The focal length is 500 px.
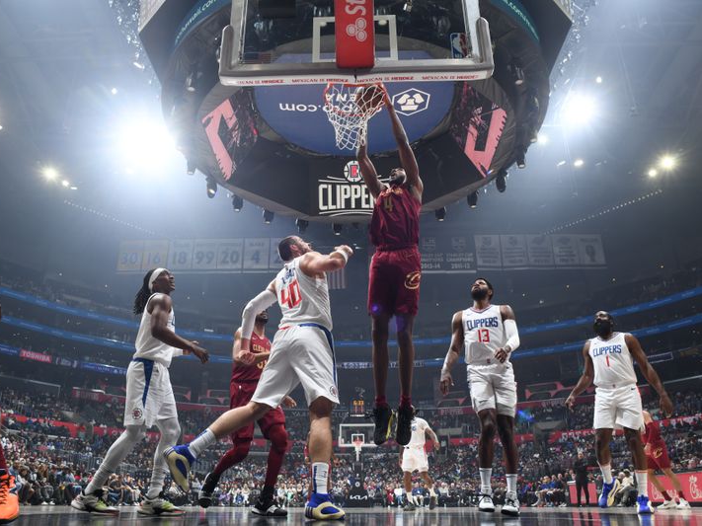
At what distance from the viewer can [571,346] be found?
35.4 m

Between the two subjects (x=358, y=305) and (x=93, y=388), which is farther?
(x=358, y=305)

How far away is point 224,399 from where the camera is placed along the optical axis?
3714 centimetres

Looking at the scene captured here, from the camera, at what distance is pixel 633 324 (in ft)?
113

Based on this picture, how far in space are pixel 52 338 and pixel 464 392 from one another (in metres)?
28.7

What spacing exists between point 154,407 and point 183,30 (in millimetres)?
4661

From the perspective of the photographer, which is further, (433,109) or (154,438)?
(154,438)

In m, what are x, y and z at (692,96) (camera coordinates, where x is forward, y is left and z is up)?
(21.16, -14.38, 7.03)

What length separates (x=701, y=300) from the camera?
103 ft

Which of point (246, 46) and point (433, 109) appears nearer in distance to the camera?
point (246, 46)

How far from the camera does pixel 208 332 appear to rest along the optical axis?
3804cm

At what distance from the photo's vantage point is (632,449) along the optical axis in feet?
21.5

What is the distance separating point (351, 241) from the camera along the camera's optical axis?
30985 mm

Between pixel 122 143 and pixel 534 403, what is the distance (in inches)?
1199

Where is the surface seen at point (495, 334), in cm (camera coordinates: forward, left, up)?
(594, -171, -84)

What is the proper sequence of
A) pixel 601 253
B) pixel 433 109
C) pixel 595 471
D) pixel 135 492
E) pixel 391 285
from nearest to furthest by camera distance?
pixel 391 285
pixel 433 109
pixel 135 492
pixel 595 471
pixel 601 253

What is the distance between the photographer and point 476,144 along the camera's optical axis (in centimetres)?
781

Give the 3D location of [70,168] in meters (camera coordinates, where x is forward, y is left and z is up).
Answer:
(26.35, 14.79, 5.00)

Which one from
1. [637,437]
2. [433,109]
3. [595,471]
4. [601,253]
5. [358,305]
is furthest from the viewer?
[358,305]

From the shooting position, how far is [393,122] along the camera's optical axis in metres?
4.85

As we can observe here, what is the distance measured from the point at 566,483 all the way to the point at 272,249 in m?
18.8

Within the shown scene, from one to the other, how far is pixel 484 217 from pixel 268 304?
1200 inches

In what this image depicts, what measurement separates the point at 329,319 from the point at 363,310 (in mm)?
36338
